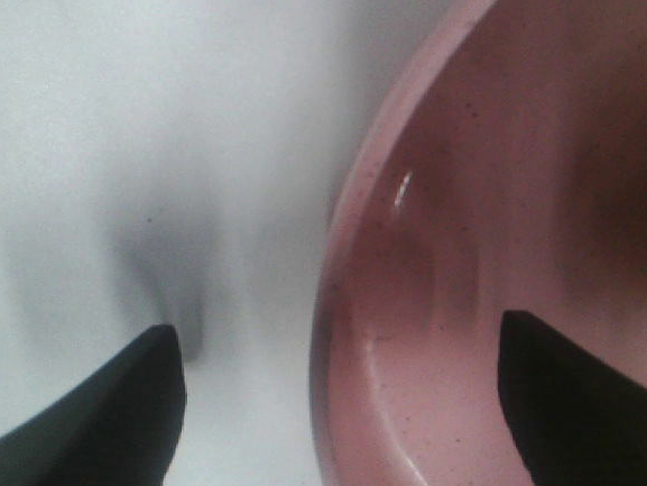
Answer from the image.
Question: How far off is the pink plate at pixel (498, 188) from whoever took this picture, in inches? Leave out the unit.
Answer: 4.8

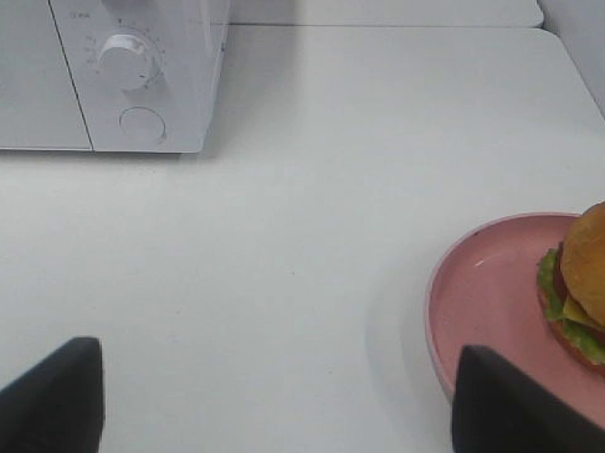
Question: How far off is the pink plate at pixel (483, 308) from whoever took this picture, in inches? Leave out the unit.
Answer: 16.3

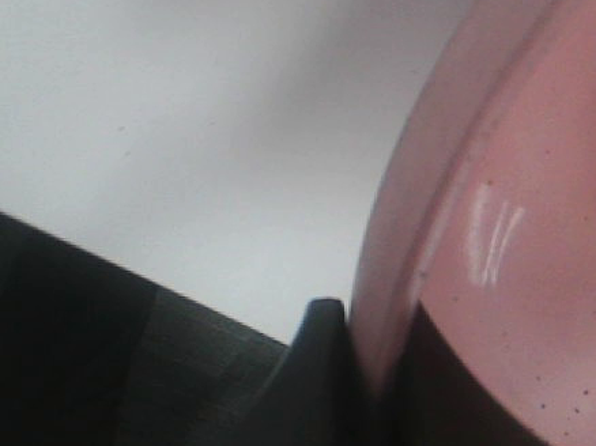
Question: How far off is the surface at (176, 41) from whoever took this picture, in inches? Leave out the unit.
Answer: 8.0

